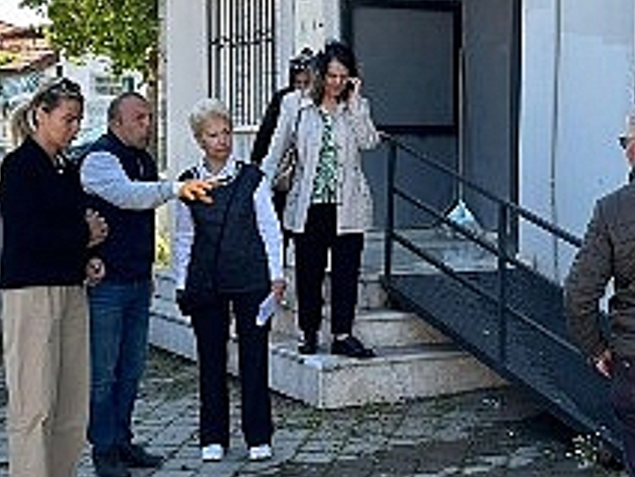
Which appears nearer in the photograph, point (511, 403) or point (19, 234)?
point (19, 234)

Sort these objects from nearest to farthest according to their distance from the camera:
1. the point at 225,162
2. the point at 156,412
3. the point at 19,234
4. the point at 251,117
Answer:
the point at 19,234
the point at 225,162
the point at 156,412
the point at 251,117

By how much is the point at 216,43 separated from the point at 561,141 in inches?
210

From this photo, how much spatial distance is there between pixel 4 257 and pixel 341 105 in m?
2.55

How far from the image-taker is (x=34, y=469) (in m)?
5.48

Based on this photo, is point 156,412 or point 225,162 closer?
point 225,162

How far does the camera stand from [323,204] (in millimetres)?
7462

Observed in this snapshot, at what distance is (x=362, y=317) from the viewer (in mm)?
8212

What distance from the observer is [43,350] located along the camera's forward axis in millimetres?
5455

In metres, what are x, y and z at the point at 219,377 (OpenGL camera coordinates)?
(-0.48, -0.68, -6.82)

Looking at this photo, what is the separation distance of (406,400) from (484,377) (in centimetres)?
55

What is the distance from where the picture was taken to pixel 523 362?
7138mm

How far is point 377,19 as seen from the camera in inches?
414

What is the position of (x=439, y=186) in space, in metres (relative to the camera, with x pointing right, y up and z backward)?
(0.96, 0.41, -10.77)

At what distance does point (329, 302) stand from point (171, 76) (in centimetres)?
582

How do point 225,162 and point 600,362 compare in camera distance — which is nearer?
point 600,362

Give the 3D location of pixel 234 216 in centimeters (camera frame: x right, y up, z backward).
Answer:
(-39, 10, -650)

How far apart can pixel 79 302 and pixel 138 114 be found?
1059 mm

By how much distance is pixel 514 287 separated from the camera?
8214 mm

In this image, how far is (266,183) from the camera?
22.4 ft

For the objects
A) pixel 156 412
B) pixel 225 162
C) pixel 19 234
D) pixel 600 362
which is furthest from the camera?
pixel 156 412

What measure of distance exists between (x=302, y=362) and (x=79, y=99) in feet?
8.93

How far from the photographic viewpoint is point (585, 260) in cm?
451
